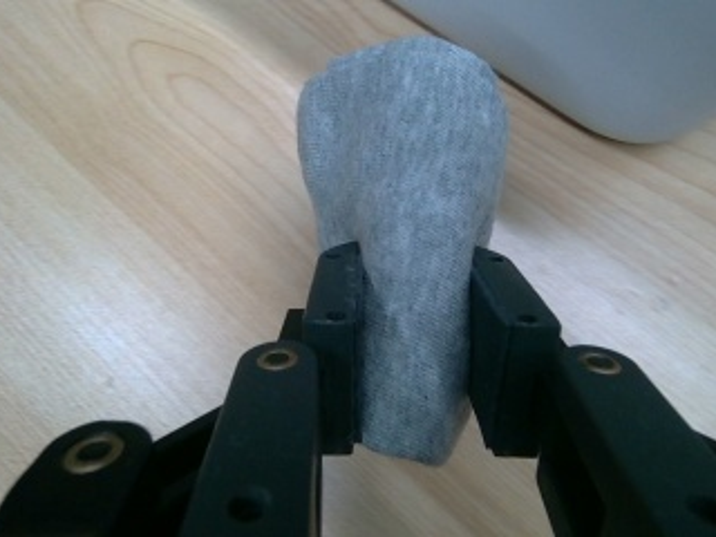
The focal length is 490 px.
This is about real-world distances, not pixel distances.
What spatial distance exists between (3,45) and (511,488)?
0.232 metres

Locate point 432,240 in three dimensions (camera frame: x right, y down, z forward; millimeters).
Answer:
(13, -5, 85)

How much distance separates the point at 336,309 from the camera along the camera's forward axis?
2.96 inches

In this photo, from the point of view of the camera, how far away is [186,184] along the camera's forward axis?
165 mm

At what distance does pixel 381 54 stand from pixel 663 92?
8.7 cm

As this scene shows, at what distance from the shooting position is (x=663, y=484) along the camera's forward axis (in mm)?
47

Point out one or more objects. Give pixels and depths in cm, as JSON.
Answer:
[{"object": "rolled grey knit sock", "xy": [406, 224], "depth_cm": 8.5}]

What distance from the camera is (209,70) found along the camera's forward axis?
17.6 cm

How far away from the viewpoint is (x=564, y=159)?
0.160m

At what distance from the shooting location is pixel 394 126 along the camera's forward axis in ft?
0.286

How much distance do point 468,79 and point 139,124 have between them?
0.130m

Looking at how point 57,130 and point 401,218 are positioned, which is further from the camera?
point 57,130

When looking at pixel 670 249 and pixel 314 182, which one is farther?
pixel 670 249

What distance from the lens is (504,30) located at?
0.479 ft

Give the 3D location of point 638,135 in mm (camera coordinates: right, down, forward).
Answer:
(87, -41, 148)

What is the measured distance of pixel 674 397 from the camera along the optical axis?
0.140 m

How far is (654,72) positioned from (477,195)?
0.074 metres

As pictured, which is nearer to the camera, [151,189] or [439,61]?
[439,61]
